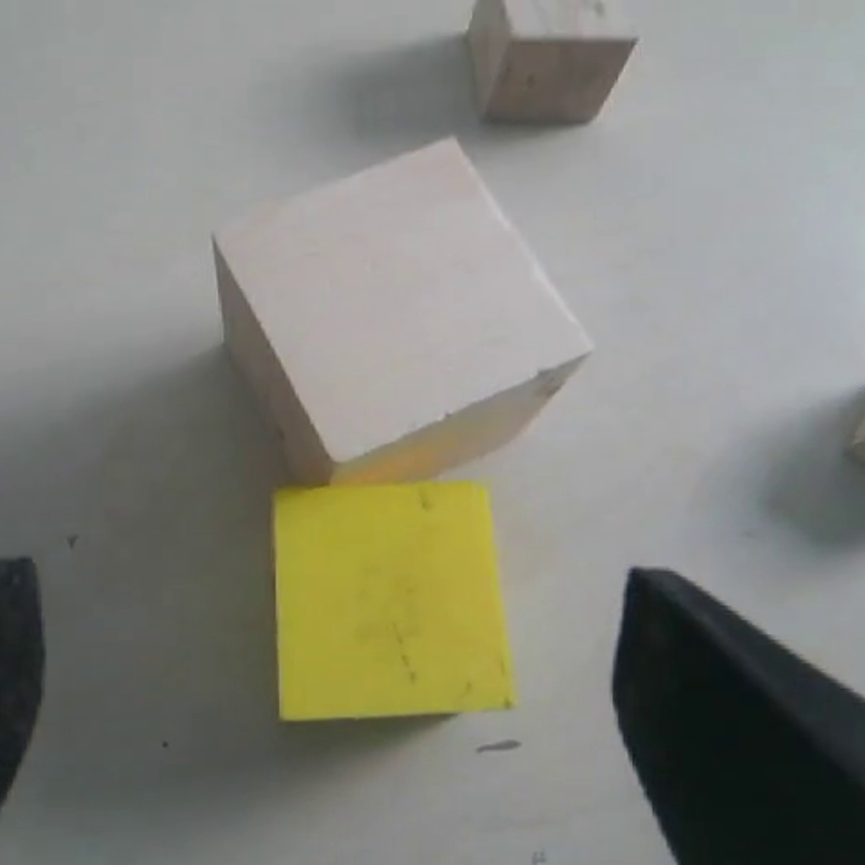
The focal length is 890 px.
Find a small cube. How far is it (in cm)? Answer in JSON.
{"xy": [390, 608], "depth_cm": 22.9}
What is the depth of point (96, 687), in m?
0.274
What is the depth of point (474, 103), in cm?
37.1
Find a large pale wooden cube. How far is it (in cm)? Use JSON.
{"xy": [400, 332], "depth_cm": 24.0}
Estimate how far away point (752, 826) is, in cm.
8.7
